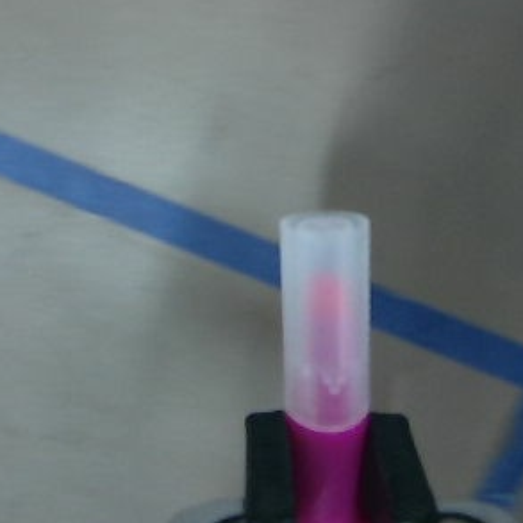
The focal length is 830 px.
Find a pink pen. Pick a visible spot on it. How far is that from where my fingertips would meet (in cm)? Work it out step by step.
Where the fingertips would meet: at (326, 466), depth ≈ 16.0 cm
Pink pen: at (322, 245), depth ≈ 14.7 cm
Ahead = object depth - fingertip depth = 14.7 - 16.0 = -1.3 cm
Right of the fingertips ≈ -0.2 cm
Down from the fingertips ≈ -4.4 cm
Distance = sqrt(ahead^2 + right^2 + down^2) = sqrt((-1.3)^2 + (-0.2)^2 + (-4.4)^2) = 4.6 cm
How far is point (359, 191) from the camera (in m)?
0.206
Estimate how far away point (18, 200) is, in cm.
20.4
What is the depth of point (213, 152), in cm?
20.5
